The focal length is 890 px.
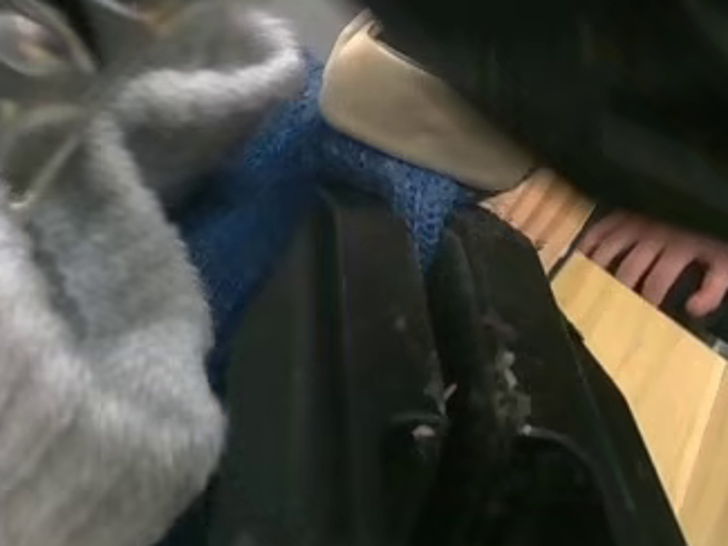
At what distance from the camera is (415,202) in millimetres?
85

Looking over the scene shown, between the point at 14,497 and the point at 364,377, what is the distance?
0.03 m

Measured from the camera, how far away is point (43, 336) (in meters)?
0.06

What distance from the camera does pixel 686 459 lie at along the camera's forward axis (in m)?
0.42

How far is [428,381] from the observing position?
6.4 centimetres

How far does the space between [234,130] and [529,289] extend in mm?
33

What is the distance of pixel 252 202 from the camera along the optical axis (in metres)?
0.09

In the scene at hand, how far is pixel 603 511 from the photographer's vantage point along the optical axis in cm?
6.4

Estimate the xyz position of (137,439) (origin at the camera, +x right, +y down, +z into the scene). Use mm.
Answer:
(-16, 11, 62)

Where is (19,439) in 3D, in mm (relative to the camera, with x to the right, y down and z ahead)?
(-25, 12, 63)

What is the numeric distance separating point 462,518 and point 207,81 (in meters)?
0.05

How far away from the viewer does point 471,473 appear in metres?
0.07

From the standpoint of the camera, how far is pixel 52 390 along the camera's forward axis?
0.201ft

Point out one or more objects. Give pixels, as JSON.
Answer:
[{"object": "clip", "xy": [14, 54]}]
